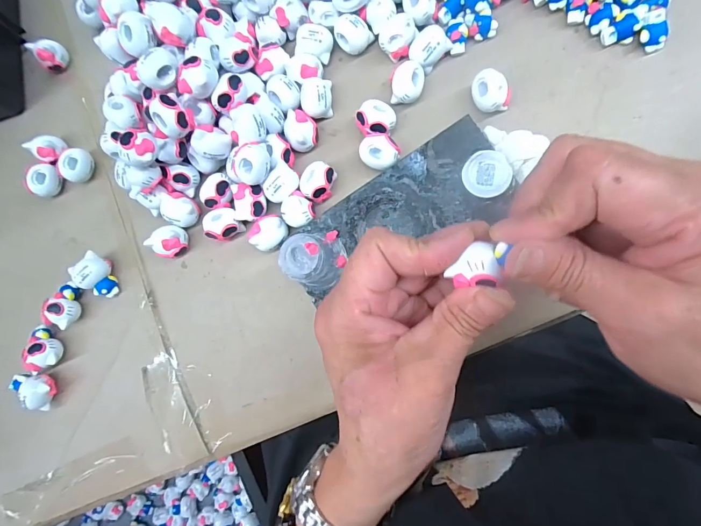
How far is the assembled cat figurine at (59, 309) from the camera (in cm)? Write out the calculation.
Opposite edges: (64, 284), (63, 330)
Actual size ≈ 3.4 cm
Size in pixels = √((64 - 63)² + (330 - 284)²) = 46 px
Focal length ≈ 380 px
Distance = focal length · actual size / size in pixels = 380 · 3.4 / 46 = 28.1 cm
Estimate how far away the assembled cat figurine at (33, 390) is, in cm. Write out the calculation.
Opposite edges: (8, 388), (57, 388)
Actual size ≈ 3.7 cm
Size in pixels = 57 - 8 = 49 px
Distance = focal length · actual size / size in pixels = 380 · 3.7 / 49 = 28.7 cm
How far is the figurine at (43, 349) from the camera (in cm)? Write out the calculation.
Opposite edges: (25, 369), (60, 340)
Actual size ≈ 3.4 cm
Size in pixels = √((60 - 25)² + (369 - 340)²) = 45 px
Distance = focal length · actual size / size in pixels = 380 · 3.4 / 45 = 28.7 cm
